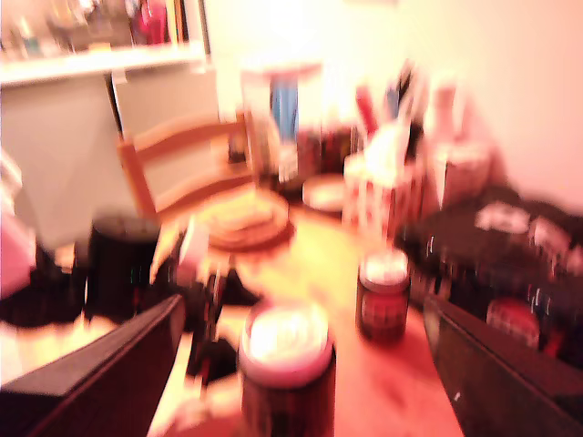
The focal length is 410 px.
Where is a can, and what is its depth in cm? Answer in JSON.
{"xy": [286, 350], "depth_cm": 25.0}
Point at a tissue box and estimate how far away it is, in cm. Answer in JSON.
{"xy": [381, 199], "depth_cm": 71.4}
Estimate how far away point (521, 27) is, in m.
0.611
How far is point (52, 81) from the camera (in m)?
1.548
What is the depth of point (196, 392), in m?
0.489
